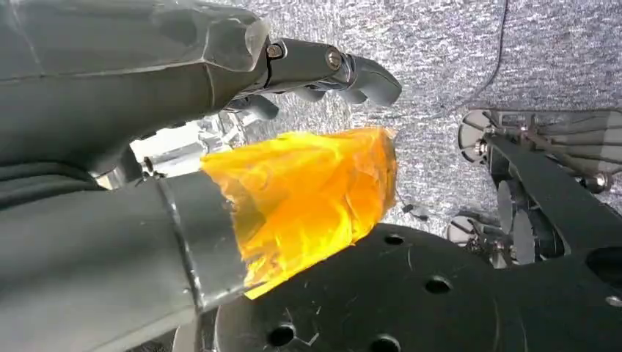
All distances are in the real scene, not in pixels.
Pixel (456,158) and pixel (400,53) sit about 22 cm from each other.
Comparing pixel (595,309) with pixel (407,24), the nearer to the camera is pixel (595,309).
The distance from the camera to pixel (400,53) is 58 cm.
